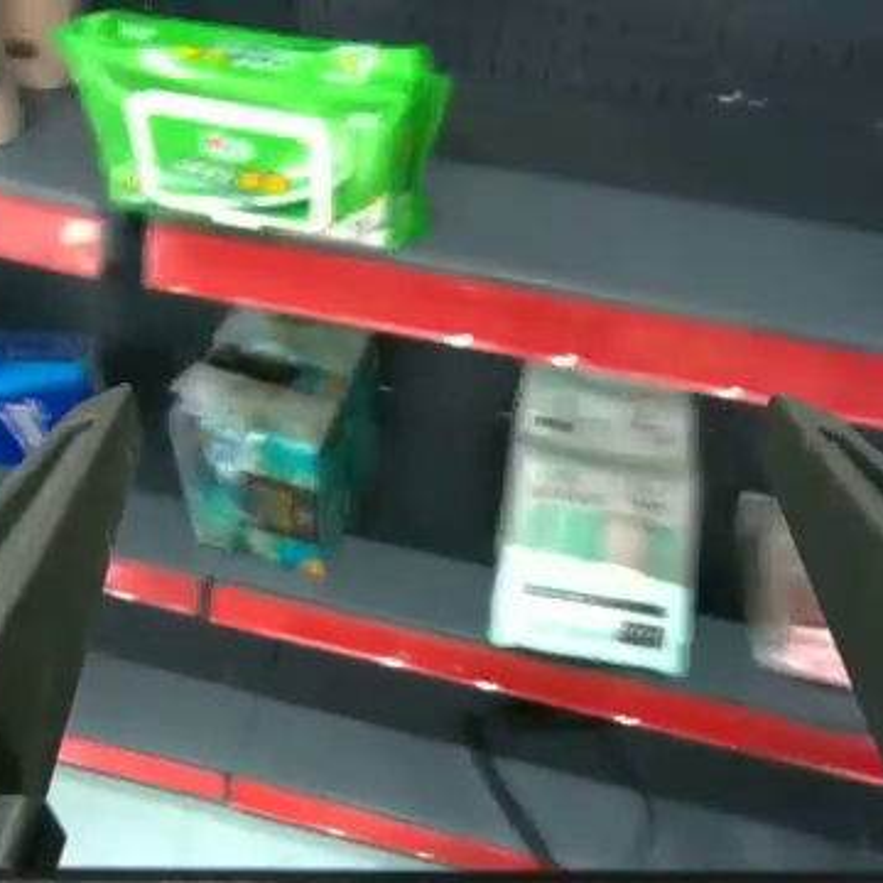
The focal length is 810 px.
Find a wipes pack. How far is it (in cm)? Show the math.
Position in the image: (266, 131)
Edge pixels: (87, 109), (428, 151)
Size in pixels = sqrt((428 - 87)**2 + (151 - 109)**2) = 344 px
Real size ~ 19.5 cm
Depth = focal length * real size / size in pixels = 810 * 19.5 / 344 = 45.9 cm
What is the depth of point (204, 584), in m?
0.792
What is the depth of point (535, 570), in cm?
75.6
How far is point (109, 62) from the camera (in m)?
0.431
